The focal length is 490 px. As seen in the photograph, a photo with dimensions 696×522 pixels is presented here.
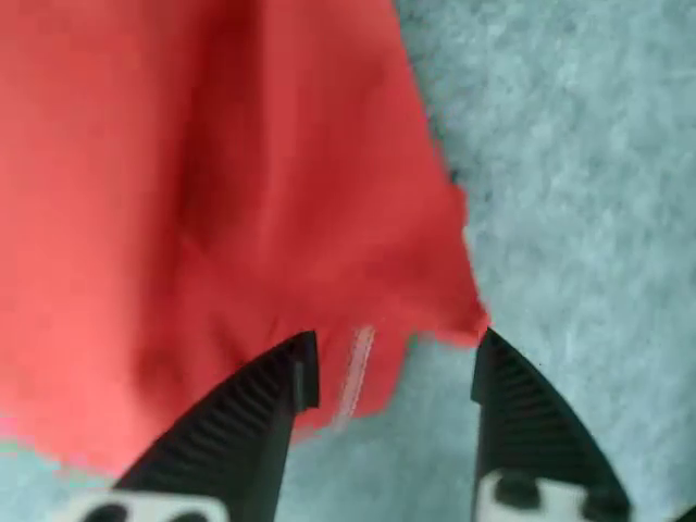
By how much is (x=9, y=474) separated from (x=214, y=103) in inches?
6.37

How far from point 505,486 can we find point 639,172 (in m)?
0.109

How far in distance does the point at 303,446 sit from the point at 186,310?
0.069 metres

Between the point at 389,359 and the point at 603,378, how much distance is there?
0.239ft

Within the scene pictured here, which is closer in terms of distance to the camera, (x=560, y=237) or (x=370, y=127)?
(x=370, y=127)

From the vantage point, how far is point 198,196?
13.5 centimetres

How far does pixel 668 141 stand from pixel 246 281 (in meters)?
0.127

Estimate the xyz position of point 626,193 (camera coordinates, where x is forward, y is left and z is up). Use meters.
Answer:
(0.145, -0.082, 0.020)

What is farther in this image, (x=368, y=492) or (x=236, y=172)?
(x=368, y=492)

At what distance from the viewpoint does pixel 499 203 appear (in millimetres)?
146

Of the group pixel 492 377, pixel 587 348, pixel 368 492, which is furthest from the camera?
pixel 368 492

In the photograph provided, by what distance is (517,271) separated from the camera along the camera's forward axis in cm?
15.3

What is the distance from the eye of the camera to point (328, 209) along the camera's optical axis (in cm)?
13.2

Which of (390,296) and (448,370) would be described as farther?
(448,370)

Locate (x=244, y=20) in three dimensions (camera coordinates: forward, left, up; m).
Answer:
(0.118, 0.024, 0.058)

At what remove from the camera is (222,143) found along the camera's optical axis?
12.9cm

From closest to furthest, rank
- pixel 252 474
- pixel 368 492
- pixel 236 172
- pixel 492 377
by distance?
pixel 252 474 → pixel 492 377 → pixel 236 172 → pixel 368 492

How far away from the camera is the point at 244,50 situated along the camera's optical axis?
120 mm

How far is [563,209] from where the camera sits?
147 mm

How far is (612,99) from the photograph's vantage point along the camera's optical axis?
0.136 m

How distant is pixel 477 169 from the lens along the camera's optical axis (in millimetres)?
143

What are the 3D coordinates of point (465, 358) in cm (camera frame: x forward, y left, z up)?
(16.4, -4.0, -3.2)

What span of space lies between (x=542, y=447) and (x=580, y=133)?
0.303 ft
